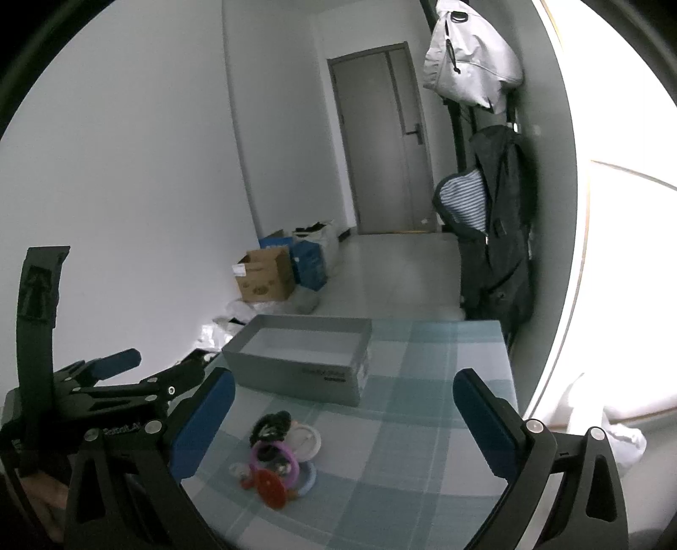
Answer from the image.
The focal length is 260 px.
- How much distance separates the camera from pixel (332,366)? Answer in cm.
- around 26 centimetres
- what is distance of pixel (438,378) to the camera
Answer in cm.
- around 29 centimetres
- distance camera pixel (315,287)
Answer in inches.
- around 62 inches
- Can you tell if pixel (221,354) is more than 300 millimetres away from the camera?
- yes
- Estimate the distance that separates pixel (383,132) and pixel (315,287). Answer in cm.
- around 171 centimetres
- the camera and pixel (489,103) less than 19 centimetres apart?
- no
